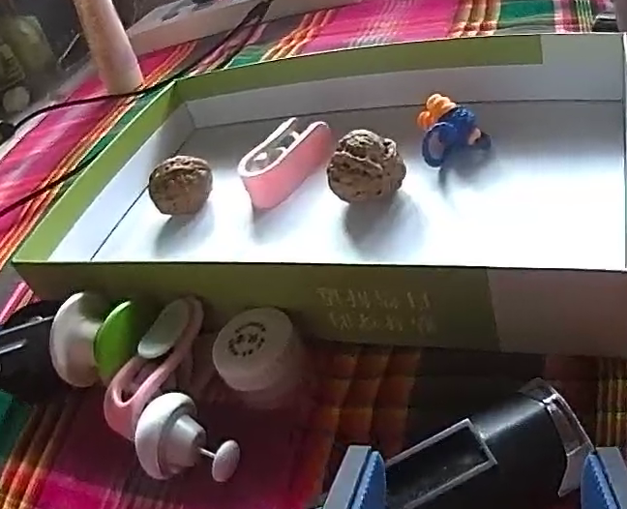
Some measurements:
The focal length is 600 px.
Q1. Of the black tube at pixel (482,448) and the surface at (99,425), which has the smaller depth?
A1. the black tube at pixel (482,448)

Q2. I want to know how far the black tube at pixel (482,448) is from the surface at (530,373).
A2. 4.2 cm

Q3. Between the surface at (543,459) and the surface at (374,47), how much farther out is the latter?
A3. 15.3 cm

Q4. how far away is the surface at (283,117) from the camera in this shot
A4. 31.6 cm

Q5. Tell me if the surface at (305,414) is nearer to the camera than 30 cm. True or false?
A5. true

Q6. How far is the surface at (530,373) from where the picture was taken?
A6. 15.4 cm

Q7. distance camera the surface at (615,312)
A7. 13.5 cm

